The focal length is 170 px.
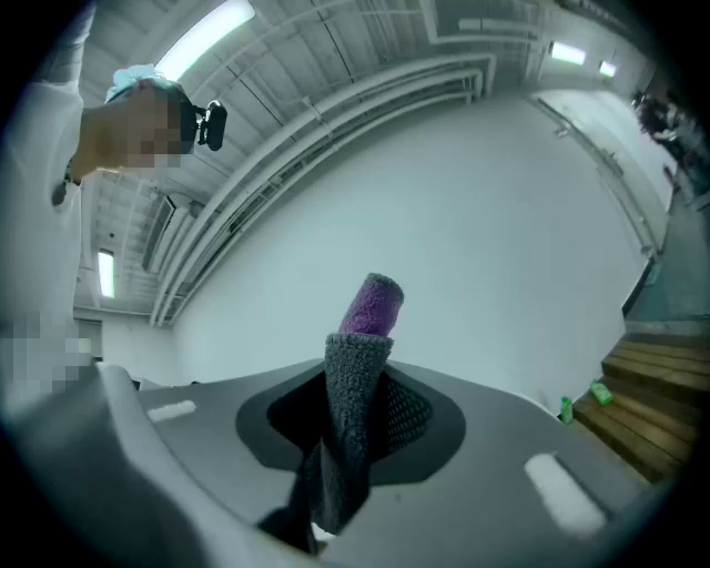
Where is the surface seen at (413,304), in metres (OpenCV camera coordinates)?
(0.356, 0.166, 0.960)

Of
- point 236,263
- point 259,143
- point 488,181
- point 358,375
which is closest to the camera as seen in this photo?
point 358,375

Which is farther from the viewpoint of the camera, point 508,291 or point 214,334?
point 214,334

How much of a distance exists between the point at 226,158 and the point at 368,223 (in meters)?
1.495

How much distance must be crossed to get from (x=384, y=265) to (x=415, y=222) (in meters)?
0.348

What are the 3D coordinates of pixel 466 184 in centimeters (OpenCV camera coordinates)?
(74.4, -60.4, 90.3)

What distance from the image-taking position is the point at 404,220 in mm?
1061

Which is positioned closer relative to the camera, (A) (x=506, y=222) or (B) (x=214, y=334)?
(A) (x=506, y=222)

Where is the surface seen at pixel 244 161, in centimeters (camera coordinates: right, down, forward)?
(-99.1, -105.3, 120.1)

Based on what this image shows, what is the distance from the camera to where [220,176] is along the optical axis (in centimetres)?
128.1

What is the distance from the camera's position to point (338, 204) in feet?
4.356

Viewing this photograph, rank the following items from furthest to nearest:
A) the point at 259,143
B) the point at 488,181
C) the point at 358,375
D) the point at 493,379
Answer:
the point at 259,143, the point at 488,181, the point at 493,379, the point at 358,375

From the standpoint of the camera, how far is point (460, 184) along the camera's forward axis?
91.9 centimetres

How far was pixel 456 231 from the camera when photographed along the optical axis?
0.904m

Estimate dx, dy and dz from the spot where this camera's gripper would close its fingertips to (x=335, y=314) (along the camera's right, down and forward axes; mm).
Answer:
(-119, 219, 1077)

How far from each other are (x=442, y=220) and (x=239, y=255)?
2.272m

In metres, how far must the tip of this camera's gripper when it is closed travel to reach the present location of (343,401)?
0.033

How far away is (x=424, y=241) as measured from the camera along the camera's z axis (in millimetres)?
986

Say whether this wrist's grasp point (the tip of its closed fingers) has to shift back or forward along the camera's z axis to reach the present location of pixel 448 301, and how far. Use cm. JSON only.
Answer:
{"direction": "forward", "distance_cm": 76.8}

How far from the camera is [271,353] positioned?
143.0cm

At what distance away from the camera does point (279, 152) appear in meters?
1.276

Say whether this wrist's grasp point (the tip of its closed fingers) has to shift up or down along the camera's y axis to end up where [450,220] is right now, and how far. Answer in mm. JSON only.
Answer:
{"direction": "up", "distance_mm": 401}

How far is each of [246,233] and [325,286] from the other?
1488mm

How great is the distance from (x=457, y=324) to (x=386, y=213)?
0.843 meters

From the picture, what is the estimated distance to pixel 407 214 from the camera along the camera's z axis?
1057mm

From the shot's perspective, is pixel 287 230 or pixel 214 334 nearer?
pixel 287 230

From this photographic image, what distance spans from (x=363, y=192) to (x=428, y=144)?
66.0cm
